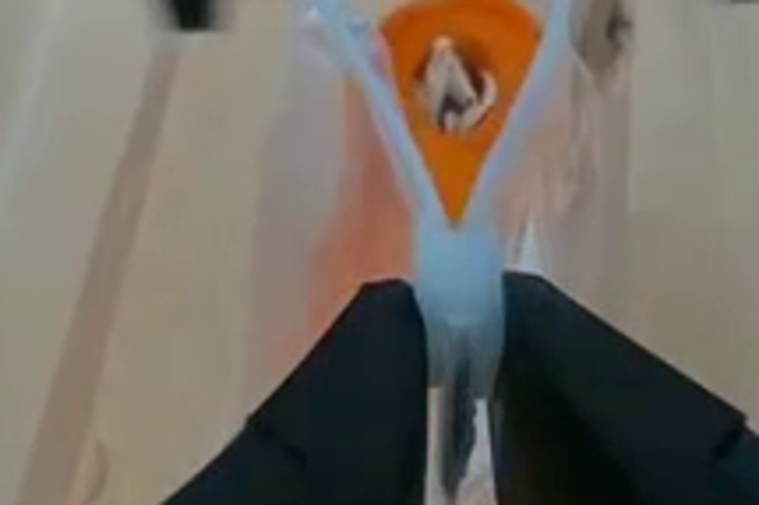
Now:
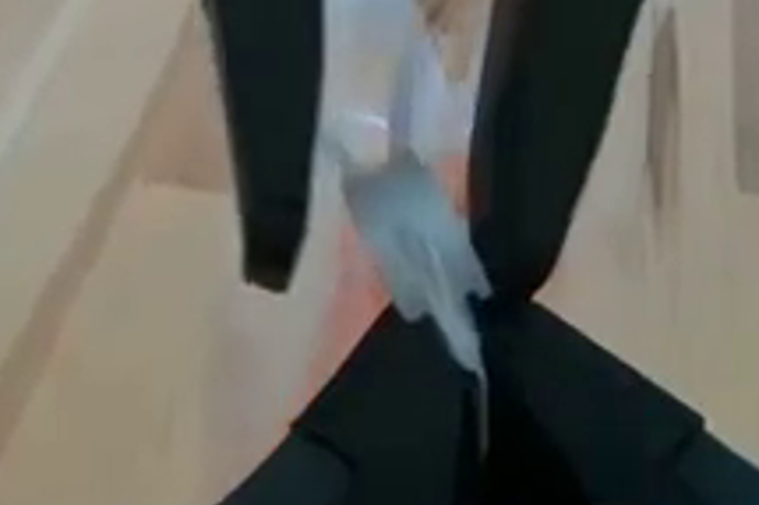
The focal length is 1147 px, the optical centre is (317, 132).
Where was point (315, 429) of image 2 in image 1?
on the gripper
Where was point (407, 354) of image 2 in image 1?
on the gripper
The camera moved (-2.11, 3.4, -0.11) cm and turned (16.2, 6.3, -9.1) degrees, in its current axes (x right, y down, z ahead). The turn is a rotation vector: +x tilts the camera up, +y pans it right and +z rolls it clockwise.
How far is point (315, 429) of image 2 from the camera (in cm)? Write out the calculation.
Match in image 1: it moves with the camera, so can't triangulate
Depth ≈ 7.3 cm
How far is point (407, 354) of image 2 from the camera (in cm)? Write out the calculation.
Match in image 1: it moves with the camera, so can't triangulate
Depth ≈ 8.4 cm
